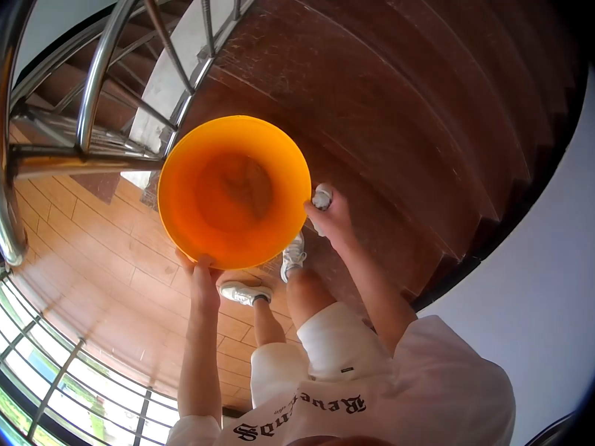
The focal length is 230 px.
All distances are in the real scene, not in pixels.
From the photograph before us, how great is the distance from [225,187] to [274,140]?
377 mm

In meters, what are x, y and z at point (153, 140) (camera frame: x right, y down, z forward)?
(-0.579, -0.337, 0.751)

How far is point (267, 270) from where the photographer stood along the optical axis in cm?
114.9

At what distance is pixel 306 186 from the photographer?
47.1 cm

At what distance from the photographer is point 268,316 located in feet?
3.359

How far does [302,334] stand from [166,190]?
46.0 cm

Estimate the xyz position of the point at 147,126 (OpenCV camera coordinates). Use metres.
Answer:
(-0.605, -0.397, 0.723)

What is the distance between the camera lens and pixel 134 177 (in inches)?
33.77

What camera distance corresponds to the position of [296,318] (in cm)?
55.7

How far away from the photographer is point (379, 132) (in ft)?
2.613

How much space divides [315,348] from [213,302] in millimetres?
293

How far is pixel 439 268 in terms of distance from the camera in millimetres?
1277

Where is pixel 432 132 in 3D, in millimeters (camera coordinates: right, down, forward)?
(589, -387, 800)

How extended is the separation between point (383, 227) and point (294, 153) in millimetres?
776

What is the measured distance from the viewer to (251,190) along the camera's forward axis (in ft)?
2.503

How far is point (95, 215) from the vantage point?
3.185ft

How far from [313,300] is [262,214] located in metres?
0.393
